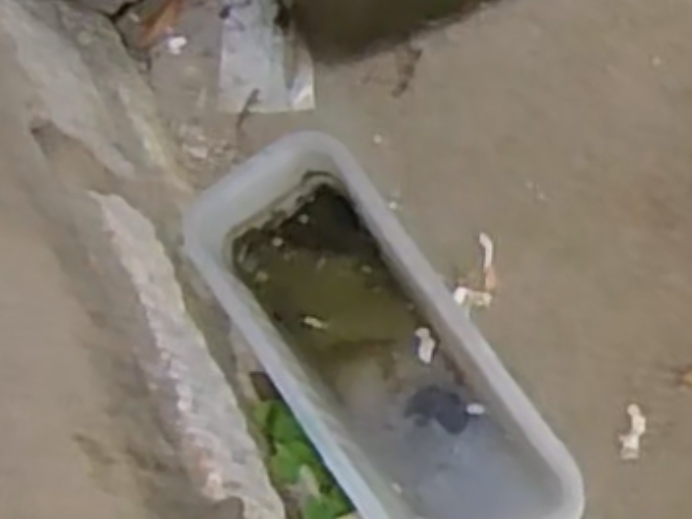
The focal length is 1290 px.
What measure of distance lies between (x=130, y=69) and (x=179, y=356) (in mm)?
392

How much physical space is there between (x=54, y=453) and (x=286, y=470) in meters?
0.44

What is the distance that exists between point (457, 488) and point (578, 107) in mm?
367

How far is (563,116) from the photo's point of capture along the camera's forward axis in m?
1.17

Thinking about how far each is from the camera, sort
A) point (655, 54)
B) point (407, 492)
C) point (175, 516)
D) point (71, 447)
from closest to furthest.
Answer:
point (71, 447)
point (175, 516)
point (407, 492)
point (655, 54)

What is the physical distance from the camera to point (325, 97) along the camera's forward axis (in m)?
1.22

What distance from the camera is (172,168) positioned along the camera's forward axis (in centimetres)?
119.4

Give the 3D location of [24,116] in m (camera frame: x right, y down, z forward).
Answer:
(-0.237, -0.105, 0.951)

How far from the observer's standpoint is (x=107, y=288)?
911mm

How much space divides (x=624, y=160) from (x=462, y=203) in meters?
0.15

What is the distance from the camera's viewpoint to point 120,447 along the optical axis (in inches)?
30.00

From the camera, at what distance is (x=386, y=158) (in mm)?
1180

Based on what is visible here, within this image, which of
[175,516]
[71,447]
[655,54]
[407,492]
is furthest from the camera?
[655,54]

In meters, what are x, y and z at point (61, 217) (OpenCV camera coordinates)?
(-0.200, -0.030, 0.909)

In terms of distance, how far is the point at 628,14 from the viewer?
1194 millimetres

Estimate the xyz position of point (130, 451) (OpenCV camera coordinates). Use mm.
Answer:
(-130, 115, 776)

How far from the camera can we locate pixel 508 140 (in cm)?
117.1

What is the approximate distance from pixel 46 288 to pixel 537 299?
1.614 feet

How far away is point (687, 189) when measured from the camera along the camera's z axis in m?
1.13

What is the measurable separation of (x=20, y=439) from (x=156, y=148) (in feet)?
1.98

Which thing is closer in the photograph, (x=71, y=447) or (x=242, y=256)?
(x=71, y=447)

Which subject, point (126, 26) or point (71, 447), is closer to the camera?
point (71, 447)
